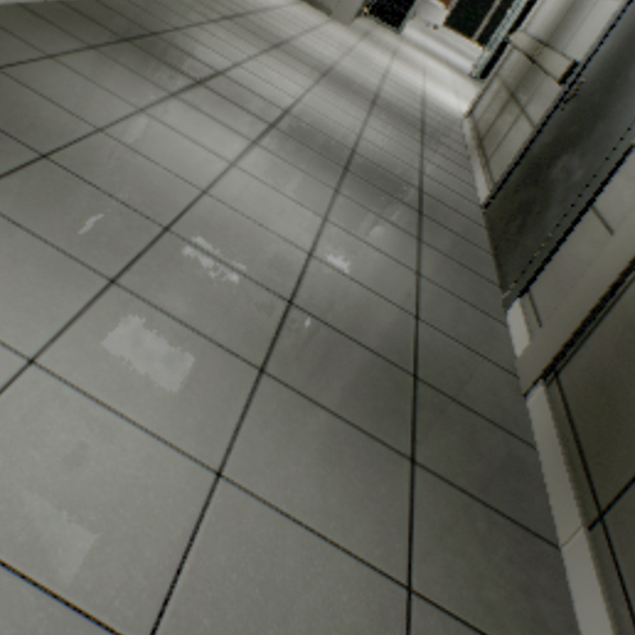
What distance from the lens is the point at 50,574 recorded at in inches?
55.3

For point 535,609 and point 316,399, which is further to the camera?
point 316,399

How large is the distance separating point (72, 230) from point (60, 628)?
1316 mm

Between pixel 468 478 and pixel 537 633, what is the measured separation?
0.50 m

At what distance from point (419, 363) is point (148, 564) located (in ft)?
5.13

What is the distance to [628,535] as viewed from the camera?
2.18m

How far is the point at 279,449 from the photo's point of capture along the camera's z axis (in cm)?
205

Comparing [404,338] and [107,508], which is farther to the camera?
[404,338]

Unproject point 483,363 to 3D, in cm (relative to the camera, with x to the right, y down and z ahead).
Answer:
(64, 15, 324)

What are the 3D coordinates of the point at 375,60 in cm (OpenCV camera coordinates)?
(68, -318, 935)

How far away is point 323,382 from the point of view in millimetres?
2435

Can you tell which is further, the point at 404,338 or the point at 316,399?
the point at 404,338

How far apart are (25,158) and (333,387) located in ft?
4.19

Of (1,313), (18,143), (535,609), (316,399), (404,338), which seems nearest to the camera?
(1,313)

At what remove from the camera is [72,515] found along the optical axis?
1.53m

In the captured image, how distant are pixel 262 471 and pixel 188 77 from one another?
10.2 ft

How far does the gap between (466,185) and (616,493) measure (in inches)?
153

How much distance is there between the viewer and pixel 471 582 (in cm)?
205

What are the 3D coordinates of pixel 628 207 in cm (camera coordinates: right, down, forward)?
(124, -46, 324)

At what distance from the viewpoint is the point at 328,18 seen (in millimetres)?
10600

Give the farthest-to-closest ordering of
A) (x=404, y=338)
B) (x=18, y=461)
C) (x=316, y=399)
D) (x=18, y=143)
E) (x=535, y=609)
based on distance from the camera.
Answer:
(x=404, y=338) > (x=18, y=143) > (x=316, y=399) > (x=535, y=609) > (x=18, y=461)

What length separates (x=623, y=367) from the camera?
2.63 meters

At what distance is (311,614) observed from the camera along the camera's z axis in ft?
5.50
